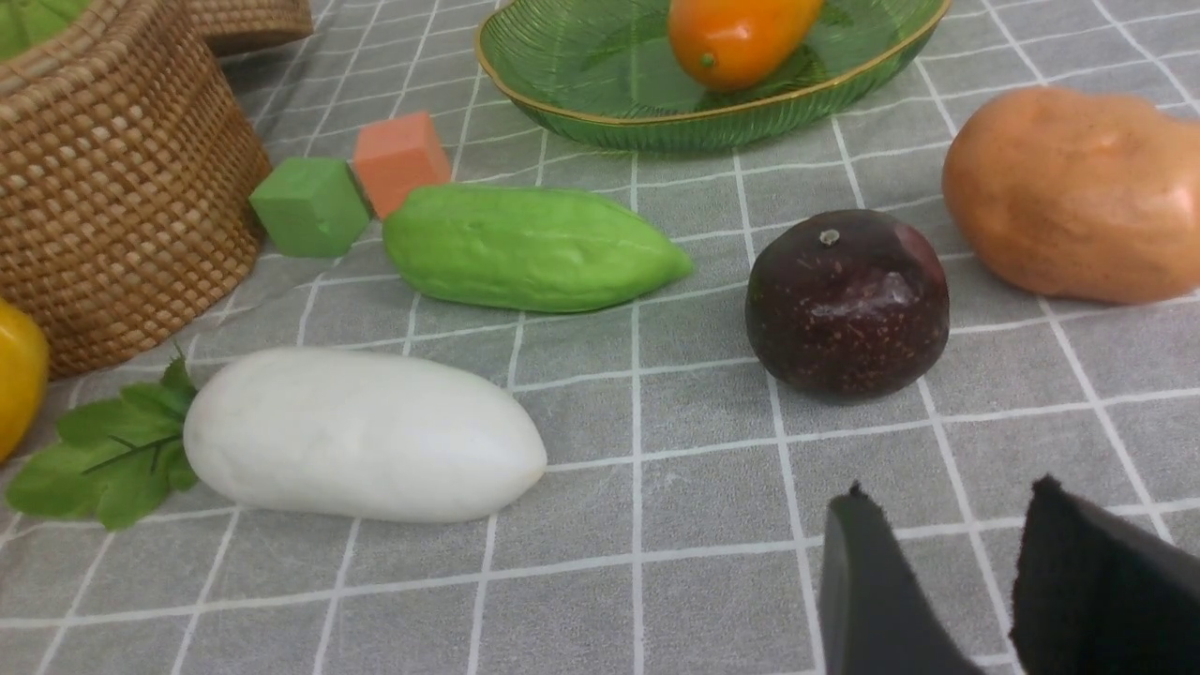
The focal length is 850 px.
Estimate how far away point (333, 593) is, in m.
0.271
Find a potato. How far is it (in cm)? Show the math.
Pixel: (1072, 162)
Edges: (1063, 298), (1086, 94)
Apparent size = sqrt((1086 - 1063)^2 + (298 - 94)^2) = 205 px
Real size ≈ 6.7 cm
Depth = focal length * real size / apparent size = 850 * 6.7 / 205 = 27.8 cm
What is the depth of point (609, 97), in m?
0.465
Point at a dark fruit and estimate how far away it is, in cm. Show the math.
Pixel: (847, 293)
Edges: (745, 306), (949, 306)
Apparent size = 949 - 745 = 204 px
Real size ≈ 6.2 cm
Depth = focal length * real size / apparent size = 850 * 6.2 / 204 = 25.8 cm
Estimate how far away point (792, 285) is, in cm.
26.1
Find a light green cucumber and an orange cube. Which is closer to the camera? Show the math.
Light green cucumber: pixel (539, 249), depth ≈ 31.4 cm
Orange cube: pixel (401, 162), depth ≈ 40.4 cm
Compare the depths: 31.4 < 40.4
Answer: light green cucumber
